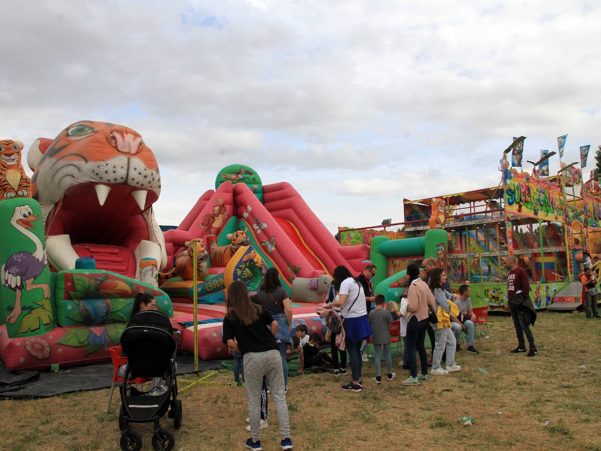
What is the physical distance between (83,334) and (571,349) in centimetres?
683

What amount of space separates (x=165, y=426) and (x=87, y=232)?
487cm

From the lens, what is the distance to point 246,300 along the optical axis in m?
3.65

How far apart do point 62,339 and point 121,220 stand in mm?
2532

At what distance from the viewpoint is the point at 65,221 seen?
7.49m

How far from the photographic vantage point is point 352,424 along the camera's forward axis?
413cm

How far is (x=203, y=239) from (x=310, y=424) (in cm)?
762

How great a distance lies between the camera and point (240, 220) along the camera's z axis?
1221 cm

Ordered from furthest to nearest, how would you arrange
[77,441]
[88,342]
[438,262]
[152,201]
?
[438,262], [152,201], [88,342], [77,441]

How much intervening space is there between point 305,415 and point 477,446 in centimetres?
150

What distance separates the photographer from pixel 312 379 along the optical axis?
5772mm

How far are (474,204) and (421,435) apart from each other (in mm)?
19395

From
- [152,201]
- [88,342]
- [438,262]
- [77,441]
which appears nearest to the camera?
[77,441]

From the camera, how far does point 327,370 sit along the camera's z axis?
6236 millimetres

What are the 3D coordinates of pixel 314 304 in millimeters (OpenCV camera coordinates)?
(284, 1553, 9654)

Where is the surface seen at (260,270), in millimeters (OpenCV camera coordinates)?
(-740, 839, 9100)

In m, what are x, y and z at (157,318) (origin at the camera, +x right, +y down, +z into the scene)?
(-1.16, 0.76, 3.99)

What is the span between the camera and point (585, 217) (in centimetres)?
1566

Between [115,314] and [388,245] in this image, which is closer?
[115,314]

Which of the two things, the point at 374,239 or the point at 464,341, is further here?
the point at 374,239

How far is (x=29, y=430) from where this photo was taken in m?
4.07

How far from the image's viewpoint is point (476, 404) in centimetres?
460

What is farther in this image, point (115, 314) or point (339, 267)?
point (115, 314)
